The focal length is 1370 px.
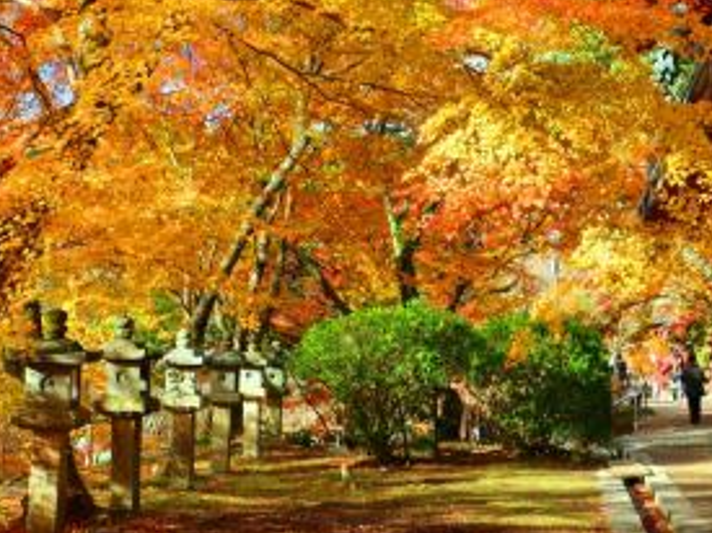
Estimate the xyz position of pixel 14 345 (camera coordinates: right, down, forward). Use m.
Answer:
(-2.90, 0.66, 12.09)

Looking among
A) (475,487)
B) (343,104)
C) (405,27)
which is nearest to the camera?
(405,27)

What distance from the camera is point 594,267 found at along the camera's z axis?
17.6 m

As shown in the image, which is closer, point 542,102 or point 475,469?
point 542,102

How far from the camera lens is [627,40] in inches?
474

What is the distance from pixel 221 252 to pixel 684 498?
9803 mm

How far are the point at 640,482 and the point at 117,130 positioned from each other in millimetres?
10163

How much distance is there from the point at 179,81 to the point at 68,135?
22.7ft

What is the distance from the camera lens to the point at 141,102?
34.4 feet

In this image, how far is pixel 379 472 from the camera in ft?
64.7

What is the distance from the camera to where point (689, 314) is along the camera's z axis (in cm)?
2979

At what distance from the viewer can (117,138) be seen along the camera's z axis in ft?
36.6

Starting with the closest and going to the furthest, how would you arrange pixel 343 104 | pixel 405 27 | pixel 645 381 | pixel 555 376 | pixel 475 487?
pixel 405 27 → pixel 343 104 → pixel 475 487 → pixel 555 376 → pixel 645 381

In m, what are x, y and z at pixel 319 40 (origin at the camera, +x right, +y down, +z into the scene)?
(-0.33, -2.08, 12.51)

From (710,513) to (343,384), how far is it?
853 centimetres

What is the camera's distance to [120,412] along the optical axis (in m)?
13.7

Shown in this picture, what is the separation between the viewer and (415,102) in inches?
473

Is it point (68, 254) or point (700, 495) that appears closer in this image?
point (68, 254)

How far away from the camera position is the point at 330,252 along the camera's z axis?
26.8 m

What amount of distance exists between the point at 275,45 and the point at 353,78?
121cm

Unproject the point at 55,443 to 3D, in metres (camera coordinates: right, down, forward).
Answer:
(-2.44, 1.44, 11.61)

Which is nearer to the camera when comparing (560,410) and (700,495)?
(700,495)

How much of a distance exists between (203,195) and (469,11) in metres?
4.19
